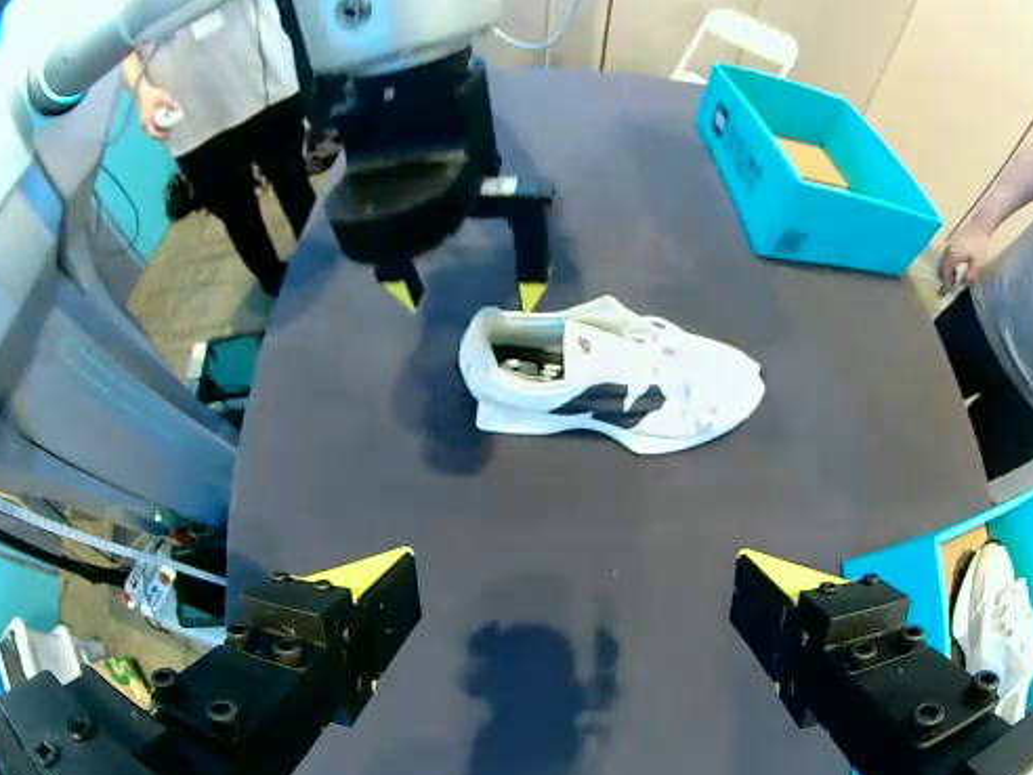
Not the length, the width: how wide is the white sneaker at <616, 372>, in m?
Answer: 0.121
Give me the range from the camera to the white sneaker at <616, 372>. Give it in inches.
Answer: 13.9
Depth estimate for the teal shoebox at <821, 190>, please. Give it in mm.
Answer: 436
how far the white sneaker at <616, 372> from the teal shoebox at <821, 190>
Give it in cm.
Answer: 36.2
